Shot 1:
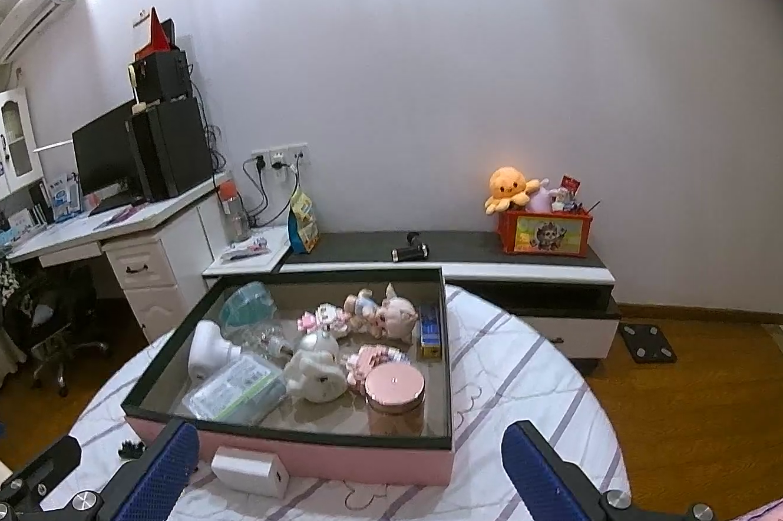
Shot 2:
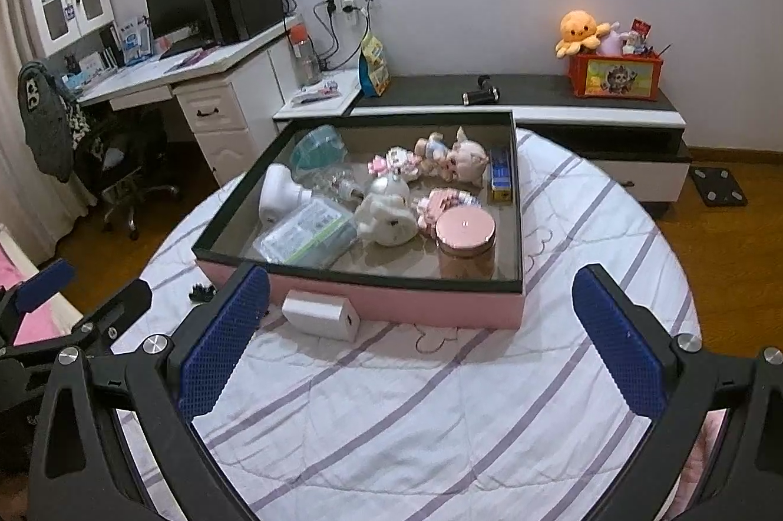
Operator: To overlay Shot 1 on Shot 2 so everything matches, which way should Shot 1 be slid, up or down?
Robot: up
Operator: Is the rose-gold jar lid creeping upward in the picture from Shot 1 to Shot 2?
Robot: yes
